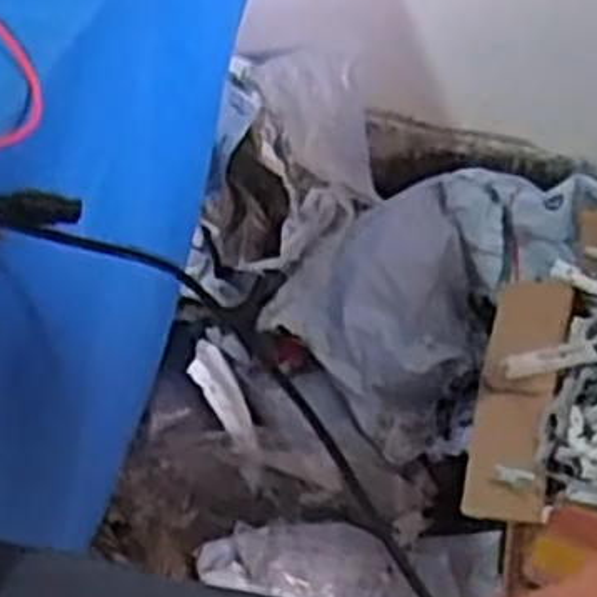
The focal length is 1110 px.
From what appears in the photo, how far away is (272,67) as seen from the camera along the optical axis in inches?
40.81

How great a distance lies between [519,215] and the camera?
3.623 ft

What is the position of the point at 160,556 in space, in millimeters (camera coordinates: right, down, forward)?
(-137, 257, 1096)

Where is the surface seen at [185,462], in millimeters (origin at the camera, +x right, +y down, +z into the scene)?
(-114, 166, 1117)

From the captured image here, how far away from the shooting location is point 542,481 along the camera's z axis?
931 mm

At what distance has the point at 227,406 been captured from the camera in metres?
1.08

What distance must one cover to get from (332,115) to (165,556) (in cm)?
45.8

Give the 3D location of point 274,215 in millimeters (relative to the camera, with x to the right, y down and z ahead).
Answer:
(-25, -79, 1081)

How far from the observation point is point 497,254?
1131 millimetres

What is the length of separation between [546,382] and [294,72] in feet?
1.17

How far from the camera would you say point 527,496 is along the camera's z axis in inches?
36.54

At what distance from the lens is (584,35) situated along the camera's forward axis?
1039mm

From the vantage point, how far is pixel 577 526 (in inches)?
34.95

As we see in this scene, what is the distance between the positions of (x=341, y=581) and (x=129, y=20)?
58.3 centimetres

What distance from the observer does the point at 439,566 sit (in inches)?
43.24
